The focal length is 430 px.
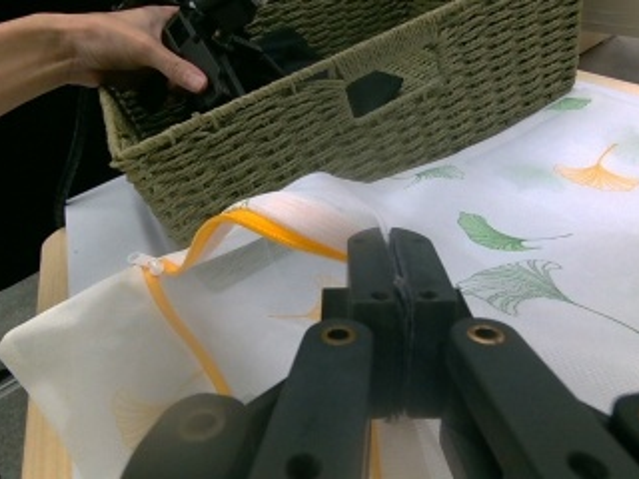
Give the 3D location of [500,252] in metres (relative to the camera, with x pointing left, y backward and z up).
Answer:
(-0.117, -0.273, -0.008)

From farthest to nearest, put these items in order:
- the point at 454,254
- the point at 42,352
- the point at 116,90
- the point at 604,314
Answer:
the point at 116,90
the point at 454,254
the point at 604,314
the point at 42,352

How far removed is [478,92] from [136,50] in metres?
0.28

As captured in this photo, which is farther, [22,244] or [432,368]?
[22,244]

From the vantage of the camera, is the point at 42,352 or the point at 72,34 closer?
the point at 42,352

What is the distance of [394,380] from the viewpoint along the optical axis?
0.273ft

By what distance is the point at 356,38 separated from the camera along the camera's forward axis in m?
0.55

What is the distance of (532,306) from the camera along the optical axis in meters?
0.24

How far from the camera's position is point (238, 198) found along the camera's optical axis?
29.7 centimetres

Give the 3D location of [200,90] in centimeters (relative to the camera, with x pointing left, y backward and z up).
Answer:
(10.0, -37.4, 12.6)

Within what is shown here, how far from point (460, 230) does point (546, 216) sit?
0.06 m

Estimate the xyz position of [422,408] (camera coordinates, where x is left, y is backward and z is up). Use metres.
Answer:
(-0.020, -0.083, -0.033)

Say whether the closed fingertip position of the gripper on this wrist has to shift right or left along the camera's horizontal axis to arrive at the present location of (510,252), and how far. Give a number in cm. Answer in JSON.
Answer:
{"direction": "right", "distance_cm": 10.7}

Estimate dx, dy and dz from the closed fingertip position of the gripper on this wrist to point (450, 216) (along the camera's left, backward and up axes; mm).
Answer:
(-79, -197, 25)

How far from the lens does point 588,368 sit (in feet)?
0.67

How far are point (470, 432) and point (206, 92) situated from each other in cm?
36.5

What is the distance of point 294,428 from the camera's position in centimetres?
5.4

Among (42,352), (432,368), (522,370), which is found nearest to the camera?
(522,370)

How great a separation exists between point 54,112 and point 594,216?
1326 mm

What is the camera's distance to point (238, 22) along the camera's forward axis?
369mm

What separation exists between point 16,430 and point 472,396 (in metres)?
1.46

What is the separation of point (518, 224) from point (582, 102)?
0.16 metres

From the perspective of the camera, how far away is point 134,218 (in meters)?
0.43

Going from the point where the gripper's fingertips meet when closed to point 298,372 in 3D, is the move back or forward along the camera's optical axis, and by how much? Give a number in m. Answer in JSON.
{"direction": "back", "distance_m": 0.048}

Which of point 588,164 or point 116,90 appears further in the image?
point 116,90

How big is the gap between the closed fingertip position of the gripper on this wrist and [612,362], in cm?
16.5

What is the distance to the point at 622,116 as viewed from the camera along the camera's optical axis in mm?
336
